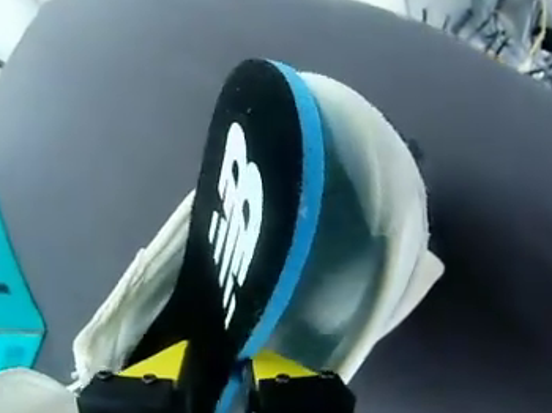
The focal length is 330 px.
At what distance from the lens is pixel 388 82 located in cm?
19.2

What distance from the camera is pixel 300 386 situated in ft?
0.271

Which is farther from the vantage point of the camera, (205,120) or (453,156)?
(205,120)

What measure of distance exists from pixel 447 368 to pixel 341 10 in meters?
0.243

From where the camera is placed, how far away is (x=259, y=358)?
0.098m

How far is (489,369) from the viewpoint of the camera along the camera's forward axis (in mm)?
134

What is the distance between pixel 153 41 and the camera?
285 millimetres

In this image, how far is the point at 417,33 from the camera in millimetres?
192

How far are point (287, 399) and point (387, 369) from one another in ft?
0.332

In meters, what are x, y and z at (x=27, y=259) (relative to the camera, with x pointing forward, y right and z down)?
(0.287, -0.269, 0.057)

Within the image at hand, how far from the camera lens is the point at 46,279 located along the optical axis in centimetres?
26.6

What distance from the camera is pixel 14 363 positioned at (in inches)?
8.87

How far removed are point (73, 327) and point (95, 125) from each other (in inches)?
7.71

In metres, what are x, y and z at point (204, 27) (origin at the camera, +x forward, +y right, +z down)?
(0.263, -0.058, -0.162)

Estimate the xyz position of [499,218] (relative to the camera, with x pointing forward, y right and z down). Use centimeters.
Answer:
(15.2, 12.3, 0.5)

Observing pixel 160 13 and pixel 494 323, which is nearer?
pixel 494 323

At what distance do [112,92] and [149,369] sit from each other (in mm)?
288

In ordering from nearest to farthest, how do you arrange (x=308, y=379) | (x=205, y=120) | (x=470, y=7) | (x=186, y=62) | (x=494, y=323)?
1. (x=308, y=379)
2. (x=494, y=323)
3. (x=205, y=120)
4. (x=186, y=62)
5. (x=470, y=7)

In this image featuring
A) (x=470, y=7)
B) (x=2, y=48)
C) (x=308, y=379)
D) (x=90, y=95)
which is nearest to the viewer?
(x=308, y=379)

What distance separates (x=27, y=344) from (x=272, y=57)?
336 millimetres

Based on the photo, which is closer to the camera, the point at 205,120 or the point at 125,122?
the point at 205,120

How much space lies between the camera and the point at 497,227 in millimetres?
151

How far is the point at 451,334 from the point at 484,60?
0.166m
